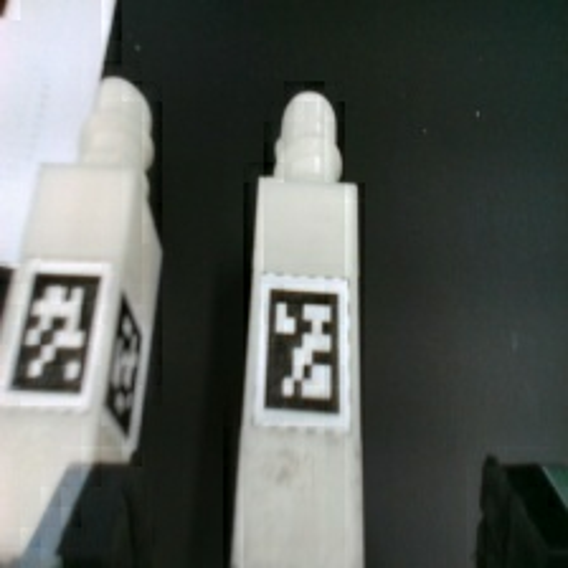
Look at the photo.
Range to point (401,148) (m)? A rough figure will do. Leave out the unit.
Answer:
0.17
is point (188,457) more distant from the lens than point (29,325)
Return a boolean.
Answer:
true
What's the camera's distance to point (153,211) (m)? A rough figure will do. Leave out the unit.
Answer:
0.16
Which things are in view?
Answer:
White posts, patterned markers, white sheet, gripper fingers
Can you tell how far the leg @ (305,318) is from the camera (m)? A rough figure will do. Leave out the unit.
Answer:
0.11
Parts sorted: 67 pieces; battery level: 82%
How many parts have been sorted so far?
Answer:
67 pieces have been sorted so far.
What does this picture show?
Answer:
Two white posts with rounded, ridged ends and black-and-white square-patterned markers are seen against a dark surface, with dark gripper fingers at the lower edges.
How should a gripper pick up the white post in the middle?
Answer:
Grip it gently by its flat sides, keeping the patterned marker uncovered where possible.
